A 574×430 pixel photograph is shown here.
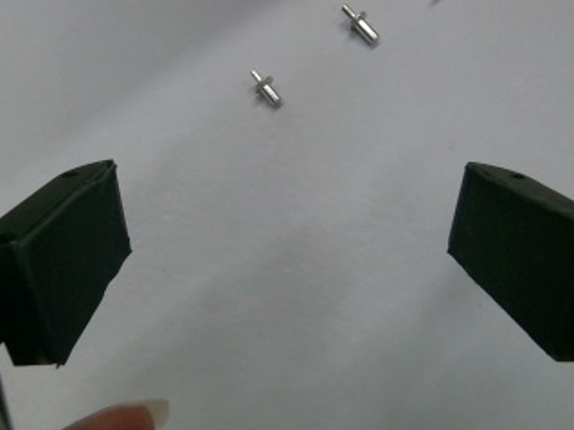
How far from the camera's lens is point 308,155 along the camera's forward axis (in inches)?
6.03

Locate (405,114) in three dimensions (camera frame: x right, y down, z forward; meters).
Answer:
(0.046, -0.039, 0.155)

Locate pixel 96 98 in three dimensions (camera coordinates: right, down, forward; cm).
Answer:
(-8.7, -5.3, 17.3)

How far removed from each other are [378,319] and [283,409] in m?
0.042

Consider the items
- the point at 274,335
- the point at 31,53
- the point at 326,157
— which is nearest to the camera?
the point at 274,335

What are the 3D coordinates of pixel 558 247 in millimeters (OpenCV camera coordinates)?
(47, 6, 70)

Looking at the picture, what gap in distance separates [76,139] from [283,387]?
0.439 ft

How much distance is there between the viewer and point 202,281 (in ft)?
0.458

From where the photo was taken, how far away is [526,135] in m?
0.148

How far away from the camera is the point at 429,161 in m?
0.148

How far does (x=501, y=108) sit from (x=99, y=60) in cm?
17.6

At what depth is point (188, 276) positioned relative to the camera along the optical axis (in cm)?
14.1

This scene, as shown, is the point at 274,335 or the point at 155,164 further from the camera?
the point at 155,164

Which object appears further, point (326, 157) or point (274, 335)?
point (326, 157)

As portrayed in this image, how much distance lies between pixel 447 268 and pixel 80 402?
133mm

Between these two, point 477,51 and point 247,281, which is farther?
point 477,51

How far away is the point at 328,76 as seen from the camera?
165 mm

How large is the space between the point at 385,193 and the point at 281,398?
0.079m

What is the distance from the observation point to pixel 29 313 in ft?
0.208

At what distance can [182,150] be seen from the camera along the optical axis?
0.159 metres

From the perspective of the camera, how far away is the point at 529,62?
15.8 centimetres

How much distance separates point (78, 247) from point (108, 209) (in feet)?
0.046

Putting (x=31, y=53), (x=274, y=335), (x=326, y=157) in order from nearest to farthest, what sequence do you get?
(x=274, y=335), (x=326, y=157), (x=31, y=53)
